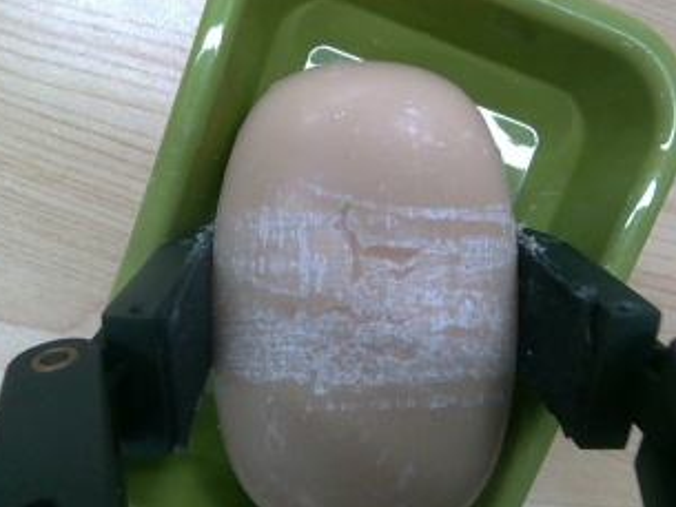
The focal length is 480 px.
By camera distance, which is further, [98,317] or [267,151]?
[98,317]

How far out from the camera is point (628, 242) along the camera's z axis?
96 mm

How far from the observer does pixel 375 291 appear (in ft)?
0.249

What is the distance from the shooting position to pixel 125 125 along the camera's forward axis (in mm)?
122

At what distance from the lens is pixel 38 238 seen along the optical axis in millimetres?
125

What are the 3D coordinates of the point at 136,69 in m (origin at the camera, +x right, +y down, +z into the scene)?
(-0.051, -0.046, 0.120)

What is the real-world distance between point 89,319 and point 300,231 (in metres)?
0.083

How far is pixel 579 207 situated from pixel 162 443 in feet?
0.322

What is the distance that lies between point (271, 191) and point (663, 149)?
76 mm

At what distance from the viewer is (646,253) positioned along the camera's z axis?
0.129m

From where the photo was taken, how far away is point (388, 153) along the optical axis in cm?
7.6

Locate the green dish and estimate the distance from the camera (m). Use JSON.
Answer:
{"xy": [639, 116], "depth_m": 0.098}

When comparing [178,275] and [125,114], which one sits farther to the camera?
[125,114]

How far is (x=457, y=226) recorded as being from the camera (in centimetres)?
7.8

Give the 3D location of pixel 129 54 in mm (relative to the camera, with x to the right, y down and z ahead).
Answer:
(-52, -50, 119)

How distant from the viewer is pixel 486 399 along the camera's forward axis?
0.265ft

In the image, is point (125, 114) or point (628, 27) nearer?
point (628, 27)
